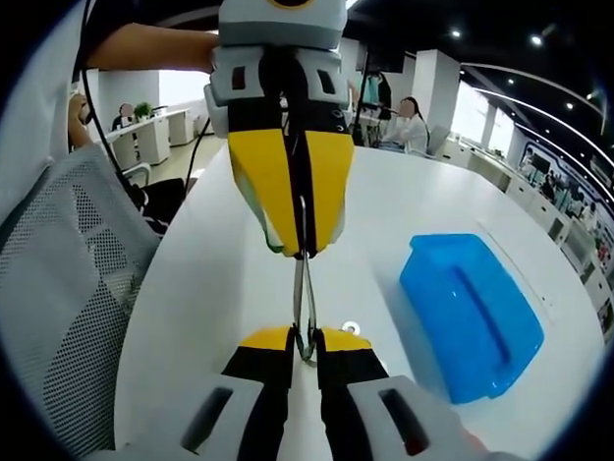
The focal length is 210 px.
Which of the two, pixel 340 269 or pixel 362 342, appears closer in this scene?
pixel 362 342

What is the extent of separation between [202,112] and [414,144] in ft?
12.779

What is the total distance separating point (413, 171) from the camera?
53.3cm

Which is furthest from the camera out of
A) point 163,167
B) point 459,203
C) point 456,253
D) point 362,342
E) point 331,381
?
point 163,167

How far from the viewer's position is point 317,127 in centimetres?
8.1

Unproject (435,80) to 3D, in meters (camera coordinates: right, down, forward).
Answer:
(2.373, -2.803, 2.523)

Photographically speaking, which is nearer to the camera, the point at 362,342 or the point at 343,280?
the point at 362,342

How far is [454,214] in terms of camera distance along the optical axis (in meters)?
0.350

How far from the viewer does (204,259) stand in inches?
7.96

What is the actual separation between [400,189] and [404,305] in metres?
0.295

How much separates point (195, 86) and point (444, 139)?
436.6 centimetres

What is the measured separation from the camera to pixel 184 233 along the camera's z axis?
0.761ft

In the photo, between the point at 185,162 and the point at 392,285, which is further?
the point at 185,162

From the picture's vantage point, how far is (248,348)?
0.079m

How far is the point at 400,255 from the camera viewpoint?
9.36 inches

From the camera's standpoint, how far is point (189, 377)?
105 mm

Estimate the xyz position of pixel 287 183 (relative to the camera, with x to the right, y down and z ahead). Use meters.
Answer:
(-0.007, -0.017, 0.072)

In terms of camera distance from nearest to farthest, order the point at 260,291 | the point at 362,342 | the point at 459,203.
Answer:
the point at 362,342, the point at 260,291, the point at 459,203

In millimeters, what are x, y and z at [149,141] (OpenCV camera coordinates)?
(-2302, -1326, 2192)

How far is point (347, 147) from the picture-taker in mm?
81

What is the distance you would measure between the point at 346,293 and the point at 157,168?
3.163 m

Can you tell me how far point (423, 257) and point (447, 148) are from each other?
3540mm

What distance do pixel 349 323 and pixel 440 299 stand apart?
81mm
